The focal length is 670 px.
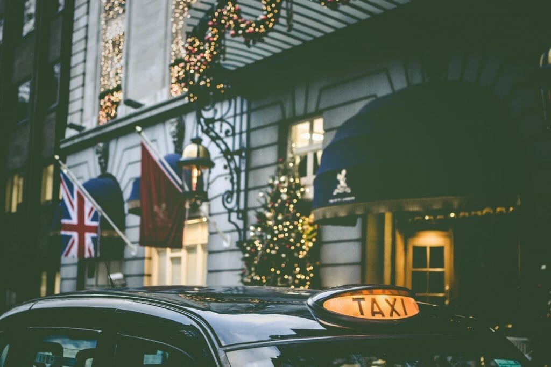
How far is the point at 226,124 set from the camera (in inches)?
578

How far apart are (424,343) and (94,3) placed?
20.9 m

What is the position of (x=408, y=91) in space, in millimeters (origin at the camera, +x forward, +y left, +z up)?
(10102, -1999, 1395)

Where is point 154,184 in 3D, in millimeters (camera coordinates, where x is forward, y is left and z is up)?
(13391, 2424, -21)

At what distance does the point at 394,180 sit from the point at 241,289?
21.1 ft

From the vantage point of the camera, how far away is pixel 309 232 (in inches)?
465

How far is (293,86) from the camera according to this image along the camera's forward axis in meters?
13.0

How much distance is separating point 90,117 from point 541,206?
15458 millimetres

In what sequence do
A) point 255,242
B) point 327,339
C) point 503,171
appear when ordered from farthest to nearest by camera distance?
point 255,242 → point 503,171 → point 327,339

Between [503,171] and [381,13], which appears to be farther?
[381,13]

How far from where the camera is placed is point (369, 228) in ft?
37.0

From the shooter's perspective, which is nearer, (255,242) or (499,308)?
(499,308)

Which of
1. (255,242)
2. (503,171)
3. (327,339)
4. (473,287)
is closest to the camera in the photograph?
(327,339)

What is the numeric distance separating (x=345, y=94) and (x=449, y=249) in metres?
3.27

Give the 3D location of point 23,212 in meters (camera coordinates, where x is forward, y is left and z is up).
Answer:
(18.66, 7.00, -0.81)

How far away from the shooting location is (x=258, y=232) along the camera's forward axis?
1229 cm

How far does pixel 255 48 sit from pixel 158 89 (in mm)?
5821

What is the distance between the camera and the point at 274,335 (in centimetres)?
228

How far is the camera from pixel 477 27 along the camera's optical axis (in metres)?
9.67

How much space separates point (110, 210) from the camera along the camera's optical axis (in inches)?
704

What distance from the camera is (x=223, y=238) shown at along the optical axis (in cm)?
1390

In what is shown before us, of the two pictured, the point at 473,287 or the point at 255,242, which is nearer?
the point at 473,287

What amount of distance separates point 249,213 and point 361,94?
11.7ft
